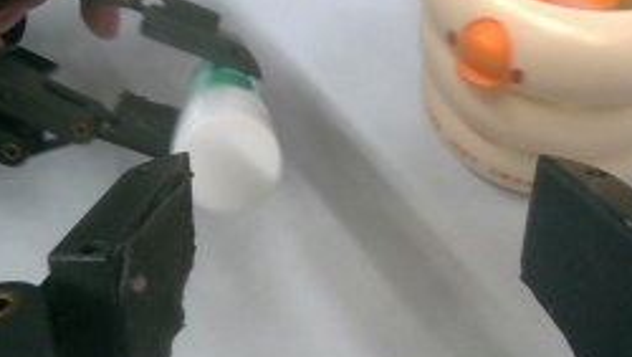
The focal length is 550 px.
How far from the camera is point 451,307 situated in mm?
212

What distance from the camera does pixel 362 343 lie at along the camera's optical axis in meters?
0.21

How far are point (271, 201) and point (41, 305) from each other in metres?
0.18

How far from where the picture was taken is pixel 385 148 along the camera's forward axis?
0.812ft

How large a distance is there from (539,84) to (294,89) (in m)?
0.14

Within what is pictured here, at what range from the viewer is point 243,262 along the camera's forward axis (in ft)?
0.77

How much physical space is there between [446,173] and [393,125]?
3.4cm

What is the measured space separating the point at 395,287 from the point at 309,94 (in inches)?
4.03

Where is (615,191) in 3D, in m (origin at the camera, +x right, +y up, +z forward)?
(0.046, -0.002, 0.086)

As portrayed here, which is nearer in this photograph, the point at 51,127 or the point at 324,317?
the point at 51,127

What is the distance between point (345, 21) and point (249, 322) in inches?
6.21

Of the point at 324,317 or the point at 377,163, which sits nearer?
the point at 324,317

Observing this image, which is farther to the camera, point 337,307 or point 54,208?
point 54,208

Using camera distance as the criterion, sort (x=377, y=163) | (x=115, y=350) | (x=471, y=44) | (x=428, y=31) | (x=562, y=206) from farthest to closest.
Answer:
(x=377, y=163) → (x=428, y=31) → (x=471, y=44) → (x=562, y=206) → (x=115, y=350)

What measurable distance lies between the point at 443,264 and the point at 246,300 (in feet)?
0.27

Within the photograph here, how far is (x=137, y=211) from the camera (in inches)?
3.10

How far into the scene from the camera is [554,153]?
18.8 centimetres

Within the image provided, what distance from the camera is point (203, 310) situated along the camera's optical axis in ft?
0.75

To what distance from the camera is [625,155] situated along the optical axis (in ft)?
0.64

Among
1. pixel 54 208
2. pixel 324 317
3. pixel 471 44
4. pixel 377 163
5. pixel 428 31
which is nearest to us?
pixel 471 44

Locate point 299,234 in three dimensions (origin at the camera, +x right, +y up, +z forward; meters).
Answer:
(-0.007, -0.024, 0.236)

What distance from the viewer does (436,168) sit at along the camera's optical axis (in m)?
0.24

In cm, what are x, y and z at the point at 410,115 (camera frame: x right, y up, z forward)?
(4.3, 2.9, 25.2)
